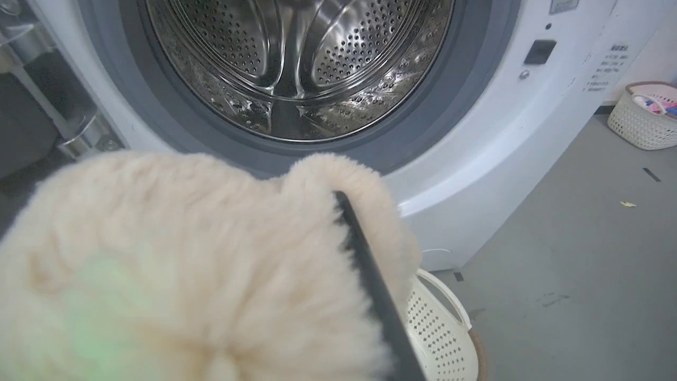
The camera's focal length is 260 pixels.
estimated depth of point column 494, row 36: 21.5cm
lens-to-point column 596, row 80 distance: 24.2cm
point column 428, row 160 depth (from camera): 32.6cm
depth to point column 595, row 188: 77.1cm
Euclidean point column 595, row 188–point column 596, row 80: 75.5cm
